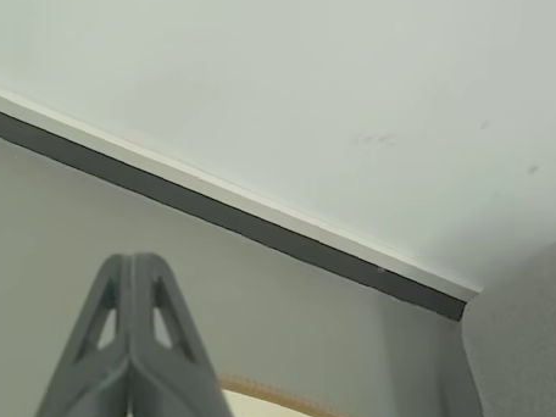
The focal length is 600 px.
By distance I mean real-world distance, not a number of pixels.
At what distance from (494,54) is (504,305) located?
0.887ft

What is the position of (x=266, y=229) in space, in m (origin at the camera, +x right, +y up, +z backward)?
(-0.015, -0.029, -0.813)

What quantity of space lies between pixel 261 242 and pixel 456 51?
1.062 ft

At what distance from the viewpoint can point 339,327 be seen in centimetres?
81.2

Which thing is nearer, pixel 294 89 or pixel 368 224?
pixel 294 89

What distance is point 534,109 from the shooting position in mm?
736

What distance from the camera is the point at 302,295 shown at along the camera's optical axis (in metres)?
0.813

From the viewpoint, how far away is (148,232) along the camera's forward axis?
73.8 centimetres

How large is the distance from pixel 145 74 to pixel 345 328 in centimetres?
41.9

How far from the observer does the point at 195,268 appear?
29.06 inches

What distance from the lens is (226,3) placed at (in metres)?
0.631

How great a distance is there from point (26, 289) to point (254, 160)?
1.058 feet

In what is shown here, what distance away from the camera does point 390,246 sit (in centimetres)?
84.9

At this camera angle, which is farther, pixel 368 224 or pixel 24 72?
pixel 368 224

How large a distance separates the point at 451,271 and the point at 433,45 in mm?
335

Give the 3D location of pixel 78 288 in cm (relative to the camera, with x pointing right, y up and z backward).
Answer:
(-21.6, -8.8, -62.1)

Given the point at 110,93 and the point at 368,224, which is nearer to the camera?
the point at 110,93

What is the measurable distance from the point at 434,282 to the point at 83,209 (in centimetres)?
49.2

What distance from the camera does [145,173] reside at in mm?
750

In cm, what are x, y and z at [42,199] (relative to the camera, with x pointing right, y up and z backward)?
(-28.1, 1.3, -67.7)

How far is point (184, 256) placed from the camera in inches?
29.11
